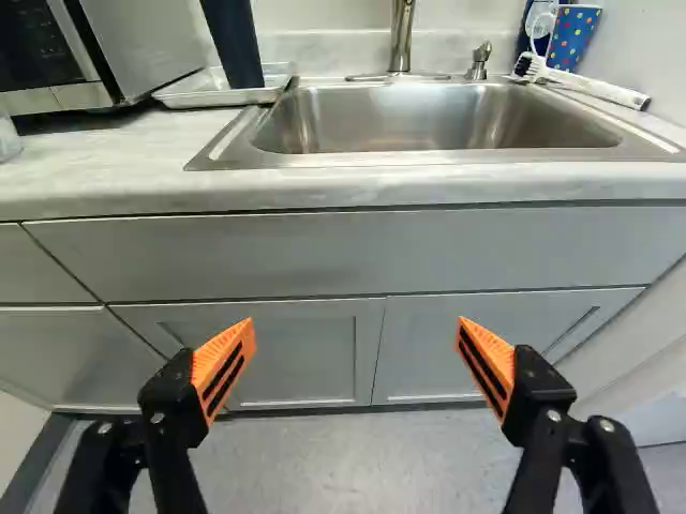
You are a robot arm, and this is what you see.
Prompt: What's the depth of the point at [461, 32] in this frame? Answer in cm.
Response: 63.6

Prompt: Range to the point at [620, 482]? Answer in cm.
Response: 7.9

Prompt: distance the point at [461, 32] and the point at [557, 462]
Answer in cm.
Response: 88.5

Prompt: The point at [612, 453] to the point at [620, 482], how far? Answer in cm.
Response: 1.1

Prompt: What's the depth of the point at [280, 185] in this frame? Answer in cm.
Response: 28.7

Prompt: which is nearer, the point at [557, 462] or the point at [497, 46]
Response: point at [557, 462]

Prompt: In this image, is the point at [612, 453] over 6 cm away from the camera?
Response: yes

